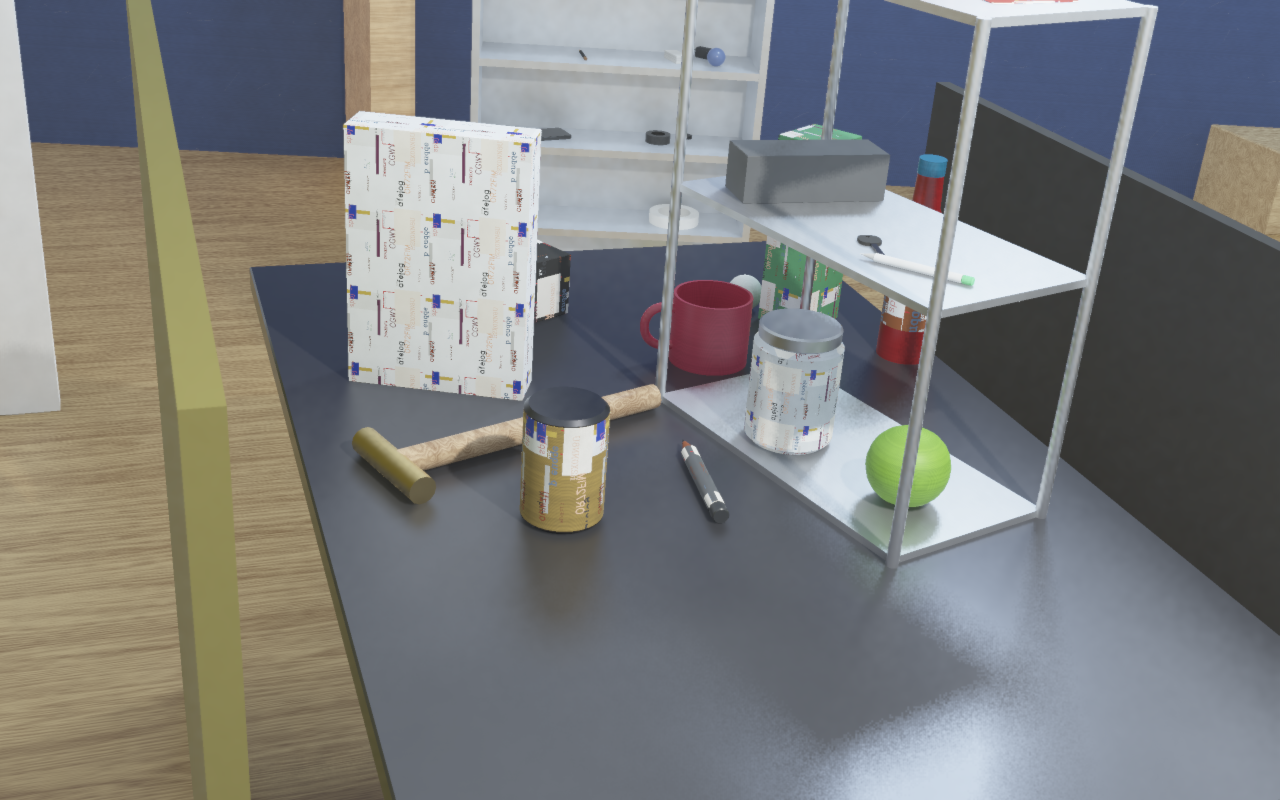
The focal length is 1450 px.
- what is distance of the pen at 918,267 to the camera
Report lengths in feet. Digits only.
= 4.0
- Give me the range from the camera to the marker at 704,483. Report lengths in feet. Digits only.
= 4.3
- What distance separates the block at 806,171 from the camera (feet)? Digits only.
= 4.5
